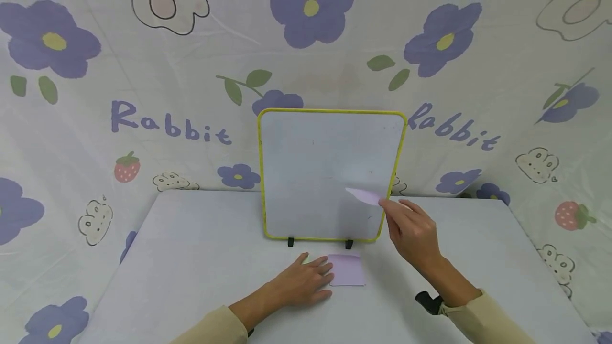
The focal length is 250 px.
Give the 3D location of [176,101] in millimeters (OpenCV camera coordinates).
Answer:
(-250, -155, 501)

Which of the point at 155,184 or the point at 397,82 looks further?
the point at 155,184

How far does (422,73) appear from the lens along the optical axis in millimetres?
444

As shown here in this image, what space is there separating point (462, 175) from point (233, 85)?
0.628m

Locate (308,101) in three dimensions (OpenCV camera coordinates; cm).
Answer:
(1.4, -15.0, 48.0)

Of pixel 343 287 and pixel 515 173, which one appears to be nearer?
pixel 343 287

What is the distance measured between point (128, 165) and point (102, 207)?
0.136 m

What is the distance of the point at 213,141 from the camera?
0.590 m

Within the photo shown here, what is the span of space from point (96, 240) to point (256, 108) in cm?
44.4

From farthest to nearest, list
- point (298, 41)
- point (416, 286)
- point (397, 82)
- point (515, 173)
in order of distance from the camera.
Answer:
point (515, 173) > point (416, 286) > point (397, 82) > point (298, 41)

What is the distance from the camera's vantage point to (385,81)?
45.5cm

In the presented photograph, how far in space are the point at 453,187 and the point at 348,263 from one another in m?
0.392

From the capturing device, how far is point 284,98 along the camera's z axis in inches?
18.90

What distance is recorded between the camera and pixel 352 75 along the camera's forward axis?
447mm

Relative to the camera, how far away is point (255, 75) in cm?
44.7

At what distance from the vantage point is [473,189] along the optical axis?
809mm

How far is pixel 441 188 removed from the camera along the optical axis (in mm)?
718

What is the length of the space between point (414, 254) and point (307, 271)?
209 millimetres

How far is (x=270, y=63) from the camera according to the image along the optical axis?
42.6cm

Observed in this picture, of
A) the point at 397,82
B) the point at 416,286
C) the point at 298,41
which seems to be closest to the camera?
the point at 298,41

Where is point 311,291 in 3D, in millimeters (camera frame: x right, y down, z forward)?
(21, 259, 483)

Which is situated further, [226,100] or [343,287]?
[343,287]

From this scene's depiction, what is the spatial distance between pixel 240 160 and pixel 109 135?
28.1cm
